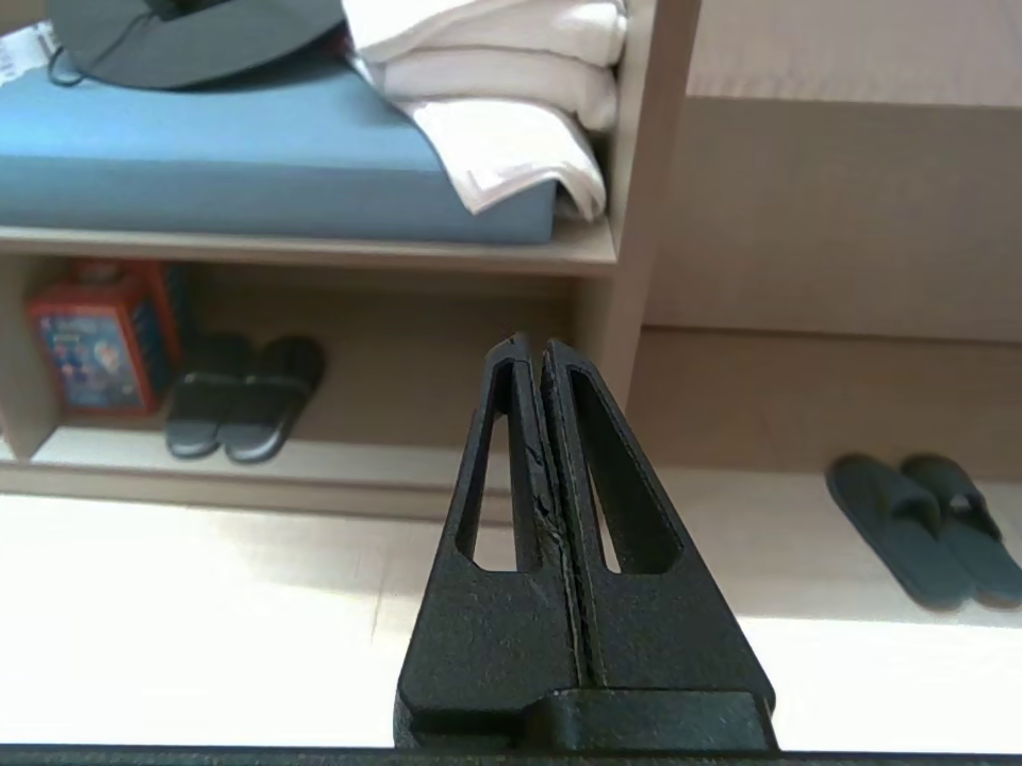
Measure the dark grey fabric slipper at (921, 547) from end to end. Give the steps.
True size ≈ 24.7 cm
Edges: (850, 456), (964, 601)
Size in pixels = √((964 - 850)² + (601 - 456)²) = 184 px
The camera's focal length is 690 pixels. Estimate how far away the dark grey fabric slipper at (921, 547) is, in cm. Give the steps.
Depth = focal length × true size / size in pixels = 690 × 24.7 / 184 = 92.6 cm
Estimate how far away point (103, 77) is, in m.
0.840
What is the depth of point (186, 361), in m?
1.090
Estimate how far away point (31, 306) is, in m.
0.934
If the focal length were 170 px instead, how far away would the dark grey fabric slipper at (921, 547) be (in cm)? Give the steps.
Depth = focal length × true size / size in pixels = 170 × 24.7 / 184 = 22.8 cm
